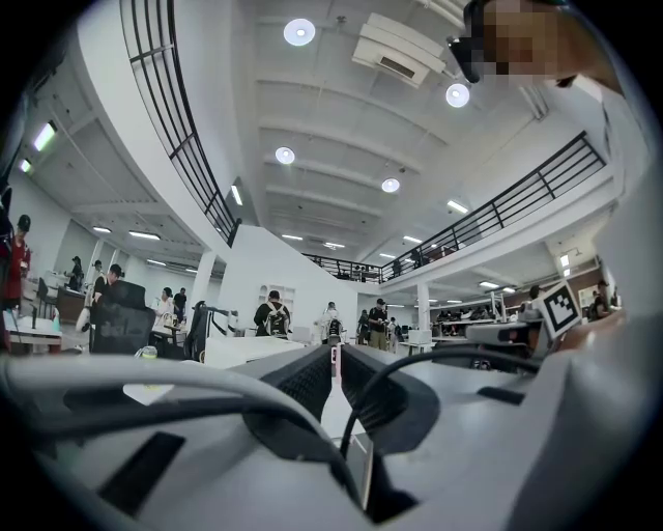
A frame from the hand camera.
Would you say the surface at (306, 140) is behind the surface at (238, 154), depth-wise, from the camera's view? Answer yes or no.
Yes
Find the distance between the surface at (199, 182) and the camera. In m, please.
2.36
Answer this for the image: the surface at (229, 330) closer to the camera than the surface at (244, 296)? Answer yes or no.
Yes
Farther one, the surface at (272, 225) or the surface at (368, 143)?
surface at (272, 225)
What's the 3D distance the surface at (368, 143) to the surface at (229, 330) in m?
6.63
